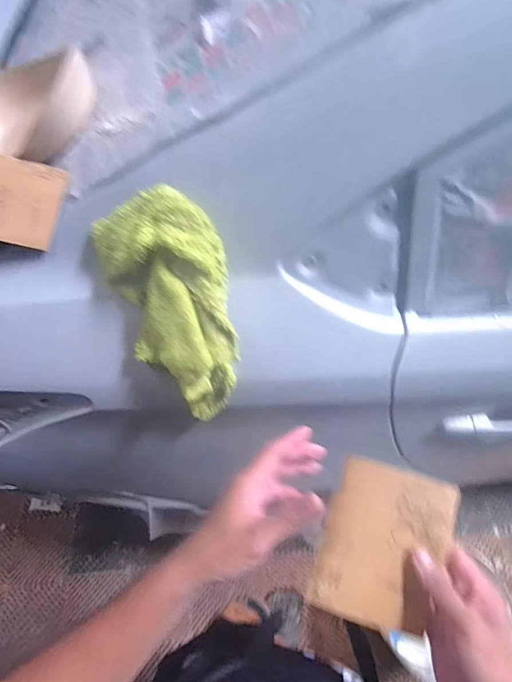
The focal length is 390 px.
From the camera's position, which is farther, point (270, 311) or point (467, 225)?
point (270, 311)

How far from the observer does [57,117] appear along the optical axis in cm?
48.3

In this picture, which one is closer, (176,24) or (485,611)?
(485,611)

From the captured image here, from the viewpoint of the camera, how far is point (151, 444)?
0.620m

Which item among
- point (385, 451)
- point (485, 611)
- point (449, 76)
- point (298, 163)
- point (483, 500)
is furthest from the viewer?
point (483, 500)

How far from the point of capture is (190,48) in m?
0.470

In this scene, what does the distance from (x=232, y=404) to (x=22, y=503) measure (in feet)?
3.837

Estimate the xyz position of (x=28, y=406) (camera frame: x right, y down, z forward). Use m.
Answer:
(-0.340, 0.098, 0.590)

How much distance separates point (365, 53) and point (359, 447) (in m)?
0.511

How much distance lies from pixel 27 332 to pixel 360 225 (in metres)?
0.458

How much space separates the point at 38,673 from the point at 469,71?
62.2 centimetres

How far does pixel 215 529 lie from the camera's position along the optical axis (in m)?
0.335

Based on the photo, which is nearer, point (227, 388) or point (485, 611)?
point (485, 611)

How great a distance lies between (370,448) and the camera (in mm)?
623

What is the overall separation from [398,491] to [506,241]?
301 mm

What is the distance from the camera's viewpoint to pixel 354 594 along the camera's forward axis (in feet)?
1.176

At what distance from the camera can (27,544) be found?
1.284 m

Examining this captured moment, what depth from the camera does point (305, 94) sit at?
0.403m

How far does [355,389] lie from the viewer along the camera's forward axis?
0.552m

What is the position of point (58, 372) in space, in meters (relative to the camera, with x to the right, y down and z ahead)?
(-0.273, 0.044, 0.546)

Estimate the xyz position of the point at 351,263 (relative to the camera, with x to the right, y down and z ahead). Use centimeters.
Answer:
(11.4, -9.3, 47.2)

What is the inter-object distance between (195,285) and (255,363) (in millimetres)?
156

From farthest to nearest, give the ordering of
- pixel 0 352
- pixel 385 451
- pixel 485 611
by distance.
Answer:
1. pixel 385 451
2. pixel 0 352
3. pixel 485 611
